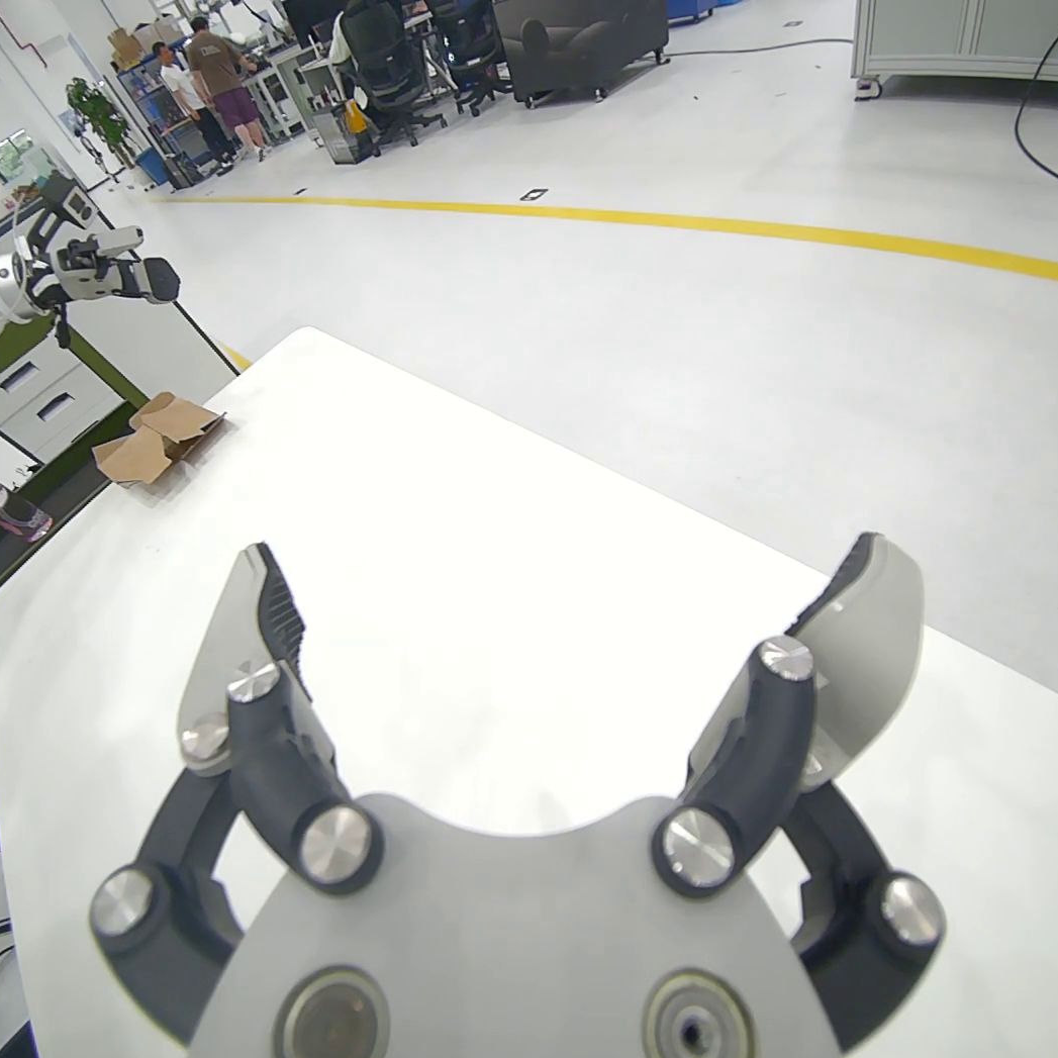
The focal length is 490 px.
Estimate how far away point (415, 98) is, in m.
2.196
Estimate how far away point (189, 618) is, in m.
0.448
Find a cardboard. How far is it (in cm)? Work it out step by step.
Pixel: (167, 423)
Edges: (109, 477), (195, 405)
Size in pixels = sqrt((195 - 109)^2 + (477 - 405)^2) = 112 px
True size: about 13.3 cm
Distance = focal length * true size / size in pixels = 490 * 13.3 / 112 = 58.2 cm
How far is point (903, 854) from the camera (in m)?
0.217
